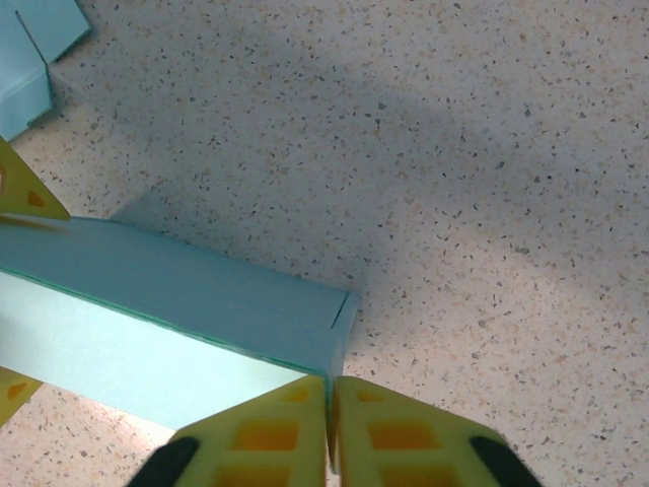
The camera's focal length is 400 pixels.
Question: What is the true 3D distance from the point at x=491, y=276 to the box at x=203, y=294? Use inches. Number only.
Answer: 5.9

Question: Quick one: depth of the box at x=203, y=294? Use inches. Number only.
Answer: 5.2

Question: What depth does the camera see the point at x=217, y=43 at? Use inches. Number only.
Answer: 9.1

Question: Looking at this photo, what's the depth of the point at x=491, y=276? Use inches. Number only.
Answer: 8.3

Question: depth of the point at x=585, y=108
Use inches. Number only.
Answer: 8.2

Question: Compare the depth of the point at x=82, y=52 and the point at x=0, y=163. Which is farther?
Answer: point at x=82, y=52

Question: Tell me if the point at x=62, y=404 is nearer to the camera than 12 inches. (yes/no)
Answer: Yes.

